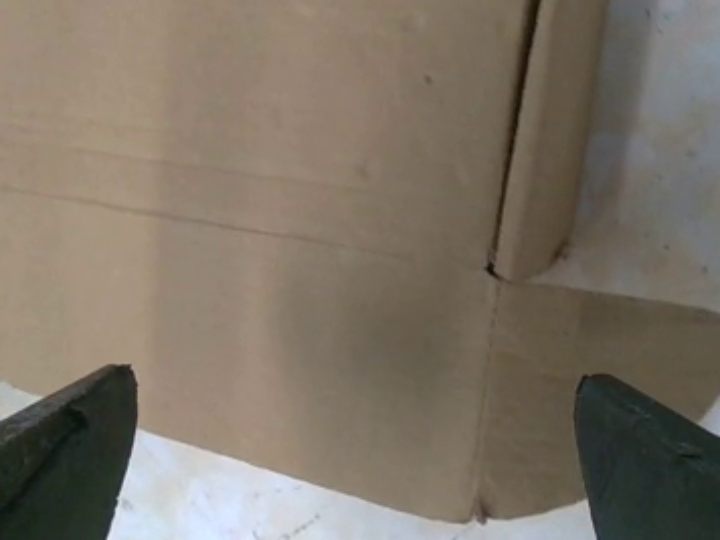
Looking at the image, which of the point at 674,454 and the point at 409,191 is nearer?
the point at 674,454

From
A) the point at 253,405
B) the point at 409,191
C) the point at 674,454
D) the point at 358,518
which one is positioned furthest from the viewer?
the point at 358,518

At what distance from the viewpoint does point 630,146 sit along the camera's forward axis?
206 mm

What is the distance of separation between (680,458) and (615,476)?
0.086 ft

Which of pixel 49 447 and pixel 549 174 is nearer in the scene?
pixel 49 447

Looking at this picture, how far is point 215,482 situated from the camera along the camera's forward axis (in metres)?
0.273

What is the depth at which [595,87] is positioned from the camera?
0.206 meters

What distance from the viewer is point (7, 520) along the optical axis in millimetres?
96

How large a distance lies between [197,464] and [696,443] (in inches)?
8.03

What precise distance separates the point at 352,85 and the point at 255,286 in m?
0.051

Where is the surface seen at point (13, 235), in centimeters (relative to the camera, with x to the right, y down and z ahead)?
(-9.4, -0.9, 21.4)

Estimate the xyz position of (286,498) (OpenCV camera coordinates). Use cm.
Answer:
(-2.4, 7.6, 26.2)

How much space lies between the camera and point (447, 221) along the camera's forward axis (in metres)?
0.163

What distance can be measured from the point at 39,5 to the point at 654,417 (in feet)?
0.571

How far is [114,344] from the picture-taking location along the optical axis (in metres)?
0.206

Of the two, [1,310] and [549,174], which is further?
[1,310]

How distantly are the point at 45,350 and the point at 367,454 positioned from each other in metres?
0.098

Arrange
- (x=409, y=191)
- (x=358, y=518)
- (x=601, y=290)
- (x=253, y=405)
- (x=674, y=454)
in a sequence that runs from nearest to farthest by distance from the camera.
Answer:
(x=674, y=454)
(x=409, y=191)
(x=253, y=405)
(x=601, y=290)
(x=358, y=518)

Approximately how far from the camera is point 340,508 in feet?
0.832

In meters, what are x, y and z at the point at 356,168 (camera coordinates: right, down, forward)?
(-0.001, -0.021, 0.170)

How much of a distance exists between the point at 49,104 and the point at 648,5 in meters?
0.154

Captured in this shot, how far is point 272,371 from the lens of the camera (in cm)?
18.7

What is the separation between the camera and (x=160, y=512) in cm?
28.5
